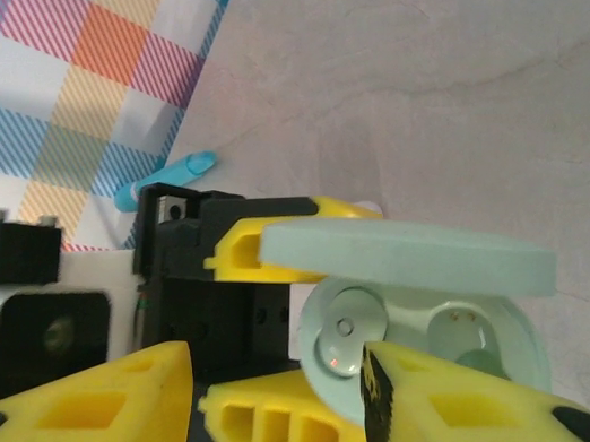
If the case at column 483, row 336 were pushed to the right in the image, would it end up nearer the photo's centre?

no

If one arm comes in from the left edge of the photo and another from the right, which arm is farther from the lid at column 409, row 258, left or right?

left

